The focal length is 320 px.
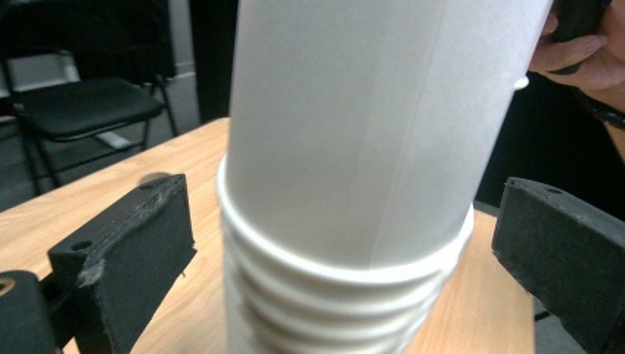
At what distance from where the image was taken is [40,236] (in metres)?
0.376

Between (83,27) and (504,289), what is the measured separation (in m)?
1.191

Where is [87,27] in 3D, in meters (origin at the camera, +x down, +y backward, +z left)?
(-0.437, -0.925, 0.656)

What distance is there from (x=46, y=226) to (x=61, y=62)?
189.3cm

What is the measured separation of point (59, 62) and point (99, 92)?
0.929 m

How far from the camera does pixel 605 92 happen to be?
0.255 meters

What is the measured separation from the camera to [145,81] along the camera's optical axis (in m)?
2.006

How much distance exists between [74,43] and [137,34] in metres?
0.174

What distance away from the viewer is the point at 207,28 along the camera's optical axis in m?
1.375

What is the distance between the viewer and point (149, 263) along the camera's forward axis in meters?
0.073

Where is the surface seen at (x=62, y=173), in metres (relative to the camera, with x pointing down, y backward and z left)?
(-0.018, -1.443, 1.138)

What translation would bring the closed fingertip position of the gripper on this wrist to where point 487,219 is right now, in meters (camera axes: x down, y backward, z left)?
(0.057, -0.382, -0.262)

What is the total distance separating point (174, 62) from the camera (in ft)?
7.015

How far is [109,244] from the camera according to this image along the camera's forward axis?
0.061 m

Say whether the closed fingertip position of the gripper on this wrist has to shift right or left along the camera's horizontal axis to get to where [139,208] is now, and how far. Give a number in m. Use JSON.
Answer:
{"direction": "left", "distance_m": 0.049}

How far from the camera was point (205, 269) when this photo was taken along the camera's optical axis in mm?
361

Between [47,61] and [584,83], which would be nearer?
[584,83]

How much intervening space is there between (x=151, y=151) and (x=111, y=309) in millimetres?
555

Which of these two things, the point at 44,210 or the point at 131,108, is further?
the point at 131,108

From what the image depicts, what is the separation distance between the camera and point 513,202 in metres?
0.082

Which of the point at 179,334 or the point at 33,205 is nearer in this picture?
the point at 179,334

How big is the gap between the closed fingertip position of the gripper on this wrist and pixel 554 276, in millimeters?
63

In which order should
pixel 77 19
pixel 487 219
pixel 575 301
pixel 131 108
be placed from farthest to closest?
pixel 131 108, pixel 77 19, pixel 487 219, pixel 575 301

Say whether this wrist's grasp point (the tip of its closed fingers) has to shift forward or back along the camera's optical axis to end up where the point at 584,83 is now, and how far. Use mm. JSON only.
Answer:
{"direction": "forward", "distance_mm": 131}

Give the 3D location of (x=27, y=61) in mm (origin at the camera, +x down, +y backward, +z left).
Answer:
(-609, -1667, 1496)

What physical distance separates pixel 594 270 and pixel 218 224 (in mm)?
403

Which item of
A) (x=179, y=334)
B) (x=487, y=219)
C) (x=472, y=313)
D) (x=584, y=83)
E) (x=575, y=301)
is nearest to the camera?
(x=575, y=301)
